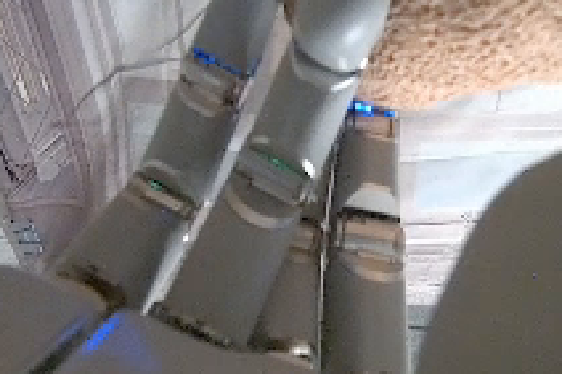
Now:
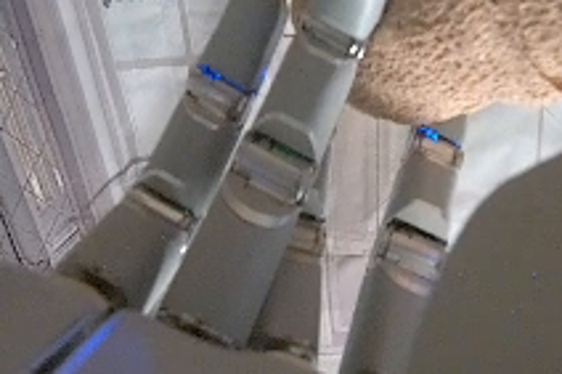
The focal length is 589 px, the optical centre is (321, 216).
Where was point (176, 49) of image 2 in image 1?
out of view
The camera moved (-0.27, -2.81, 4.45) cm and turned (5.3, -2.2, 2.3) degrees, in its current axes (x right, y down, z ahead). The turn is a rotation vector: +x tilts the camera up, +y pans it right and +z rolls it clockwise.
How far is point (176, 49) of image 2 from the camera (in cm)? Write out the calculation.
Match in image 1: out of view, so can't triangulate
Depth by eye ~ 62.0 cm
